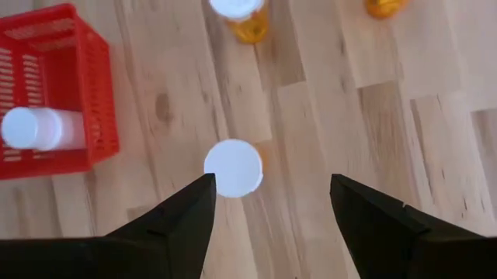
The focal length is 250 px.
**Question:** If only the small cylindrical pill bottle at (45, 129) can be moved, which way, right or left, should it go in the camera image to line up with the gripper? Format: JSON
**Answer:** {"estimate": "right"}

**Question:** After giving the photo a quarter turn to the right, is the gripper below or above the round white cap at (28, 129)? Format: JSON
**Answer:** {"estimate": "below"}

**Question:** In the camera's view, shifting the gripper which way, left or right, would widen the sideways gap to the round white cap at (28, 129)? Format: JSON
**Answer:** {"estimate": "right"}

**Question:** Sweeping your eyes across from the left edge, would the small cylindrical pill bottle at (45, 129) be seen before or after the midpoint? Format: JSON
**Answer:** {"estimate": "before"}

